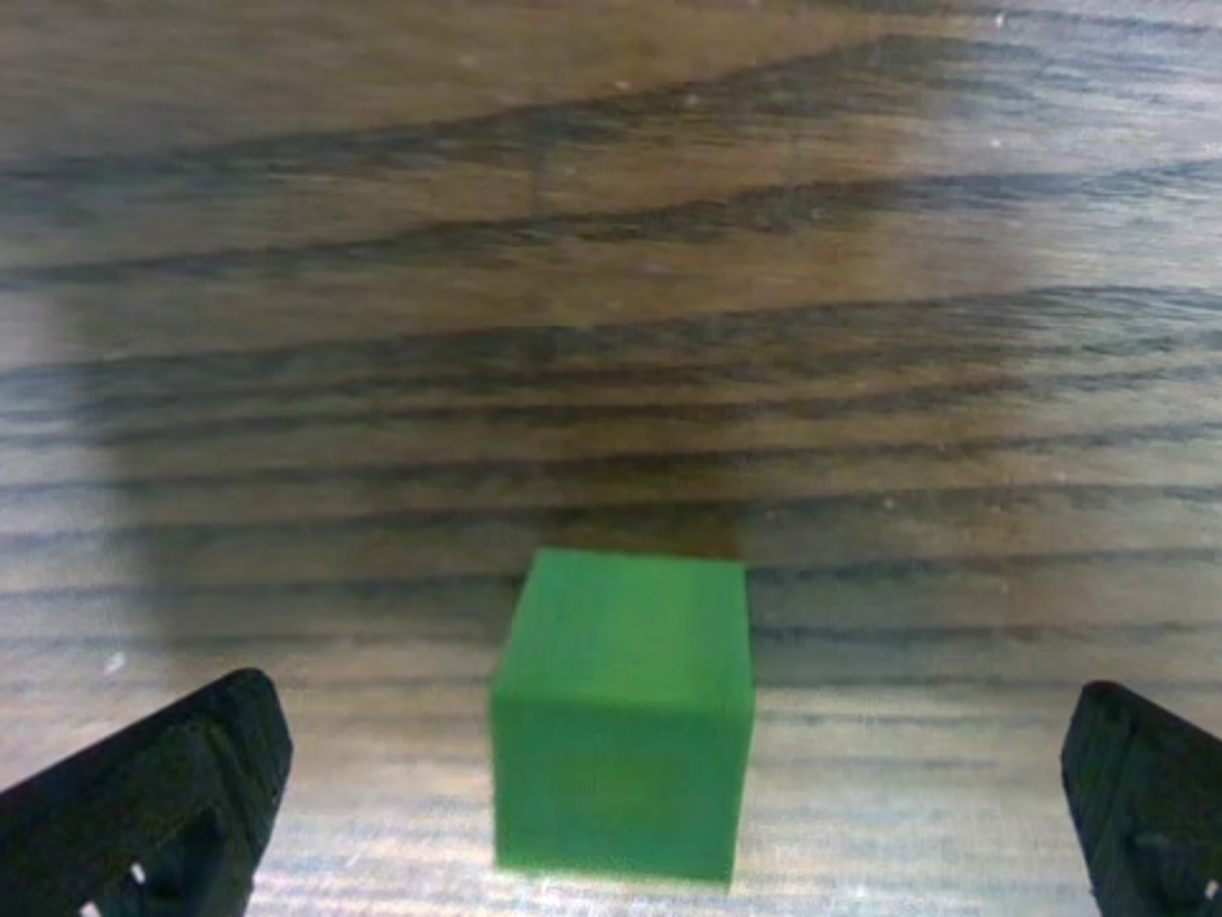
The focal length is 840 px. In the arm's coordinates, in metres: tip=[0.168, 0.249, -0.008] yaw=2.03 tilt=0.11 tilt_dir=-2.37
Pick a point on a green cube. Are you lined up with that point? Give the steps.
Green cube: at (619, 714)
Going straight down, the gripper lands at: (673, 723)
Error right in the image ≈ -0.005 m
Error up in the image ≈ 0.013 m
Image right, in the arm's axes = (cos(yaw), sin(yaw)) = (cos(2.03), sin(2.03)) = (-0.443, 0.896)
Image up, in the arm's axes = (-sin(yaw), cos(yaw)) = (-0.896, -0.443)
Move = error right * image right + error up * image up = -0.005 * (-0.443, 0.896) + 0.013 * (-0.896, -0.443) = (-0.009, -0.010) m
Goal = tip + move = (0.168, 0.249) + (-0.009, -0.010) = (0.159, 0.239) m
Distance to move = sqrt((-0.009)^2 + (-0.010)^2) = 0.013 m
Lined up (within 0.02 m)? 0.013 < 0.02, so yes
